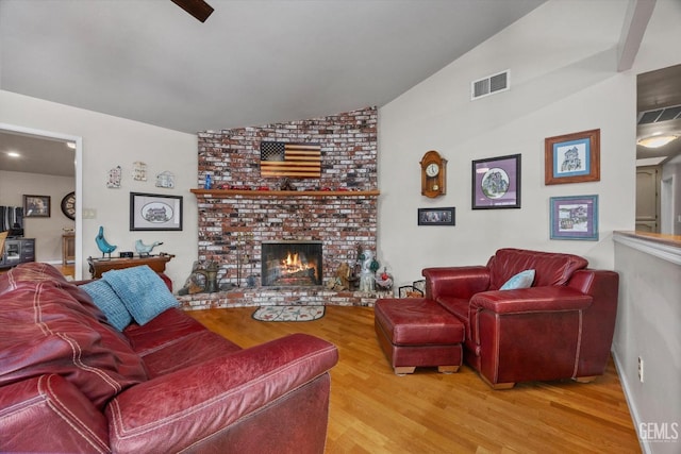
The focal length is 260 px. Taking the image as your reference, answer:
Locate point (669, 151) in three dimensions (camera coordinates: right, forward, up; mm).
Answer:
(5480, 4375, 1257)

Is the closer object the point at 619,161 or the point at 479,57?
the point at 619,161

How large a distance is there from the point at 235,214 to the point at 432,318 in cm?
309

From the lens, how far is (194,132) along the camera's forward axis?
12.5 ft

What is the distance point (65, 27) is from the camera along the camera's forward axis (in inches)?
79.8

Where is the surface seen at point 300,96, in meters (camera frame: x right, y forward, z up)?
(-0.51, 3.35, 1.67)

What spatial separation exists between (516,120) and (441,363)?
101 inches

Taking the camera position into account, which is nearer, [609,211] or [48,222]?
[609,211]

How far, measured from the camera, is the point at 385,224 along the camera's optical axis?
12.6 feet

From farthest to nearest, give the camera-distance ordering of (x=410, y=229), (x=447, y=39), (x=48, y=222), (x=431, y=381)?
(x=48, y=222) → (x=410, y=229) → (x=447, y=39) → (x=431, y=381)

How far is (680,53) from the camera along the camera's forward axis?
81.1 inches

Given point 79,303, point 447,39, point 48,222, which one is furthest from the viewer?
point 48,222

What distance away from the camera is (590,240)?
7.85ft

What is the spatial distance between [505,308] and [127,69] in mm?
3816

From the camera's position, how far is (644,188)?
516 cm

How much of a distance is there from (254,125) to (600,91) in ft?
13.0

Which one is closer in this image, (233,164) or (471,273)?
(471,273)

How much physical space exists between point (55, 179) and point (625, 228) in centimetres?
1073

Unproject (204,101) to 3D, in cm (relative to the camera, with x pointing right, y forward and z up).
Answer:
(-163, 316, 151)

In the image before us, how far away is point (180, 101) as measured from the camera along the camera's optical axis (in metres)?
3.10

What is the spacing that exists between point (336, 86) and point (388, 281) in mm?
2611

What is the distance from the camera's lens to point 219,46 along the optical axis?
7.88 ft

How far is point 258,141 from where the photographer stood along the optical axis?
13.0ft
